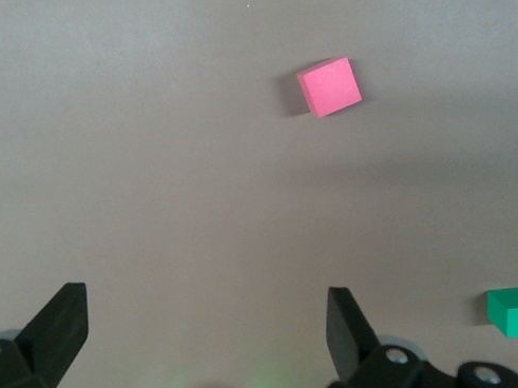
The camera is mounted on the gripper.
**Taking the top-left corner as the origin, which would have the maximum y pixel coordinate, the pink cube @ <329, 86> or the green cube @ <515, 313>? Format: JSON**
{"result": "the green cube"}

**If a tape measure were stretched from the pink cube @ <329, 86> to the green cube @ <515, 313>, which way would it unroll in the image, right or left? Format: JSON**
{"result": "right"}

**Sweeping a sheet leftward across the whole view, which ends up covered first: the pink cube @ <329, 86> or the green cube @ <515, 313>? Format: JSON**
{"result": "the green cube"}

